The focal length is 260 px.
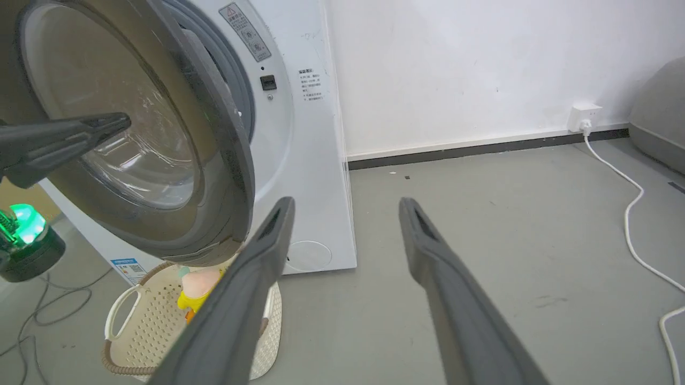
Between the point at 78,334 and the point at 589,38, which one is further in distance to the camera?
the point at 589,38

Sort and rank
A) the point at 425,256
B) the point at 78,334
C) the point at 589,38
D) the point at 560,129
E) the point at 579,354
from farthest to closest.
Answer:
the point at 560,129 → the point at 589,38 → the point at 78,334 → the point at 579,354 → the point at 425,256

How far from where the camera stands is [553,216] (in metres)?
0.742

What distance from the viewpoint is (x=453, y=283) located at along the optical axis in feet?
0.237

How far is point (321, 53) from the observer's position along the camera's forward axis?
370 mm

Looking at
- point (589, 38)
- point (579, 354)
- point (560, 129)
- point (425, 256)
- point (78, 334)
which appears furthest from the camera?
point (560, 129)

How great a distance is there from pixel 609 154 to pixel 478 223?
26.33 inches

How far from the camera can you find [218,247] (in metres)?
0.351

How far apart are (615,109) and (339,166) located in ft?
3.911

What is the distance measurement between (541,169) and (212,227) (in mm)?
1076

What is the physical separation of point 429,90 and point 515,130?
39.9cm

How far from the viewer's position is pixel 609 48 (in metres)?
0.830

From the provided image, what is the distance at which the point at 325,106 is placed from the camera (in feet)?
1.356

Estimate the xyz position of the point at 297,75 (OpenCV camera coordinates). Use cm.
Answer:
(-6.4, -17.3, 38.6)

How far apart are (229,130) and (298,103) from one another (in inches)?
7.30

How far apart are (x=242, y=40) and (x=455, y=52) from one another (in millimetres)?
727

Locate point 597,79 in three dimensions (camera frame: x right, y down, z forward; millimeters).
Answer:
(918, -405, 891)

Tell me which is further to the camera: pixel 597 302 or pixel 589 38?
pixel 589 38

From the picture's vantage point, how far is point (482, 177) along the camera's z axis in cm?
94.1

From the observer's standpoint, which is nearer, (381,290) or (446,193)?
(381,290)

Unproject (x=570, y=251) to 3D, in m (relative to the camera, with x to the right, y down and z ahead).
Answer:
(0.577, 0.149, 0.641)

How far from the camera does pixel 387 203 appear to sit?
890 mm

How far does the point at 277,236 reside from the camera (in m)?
0.088
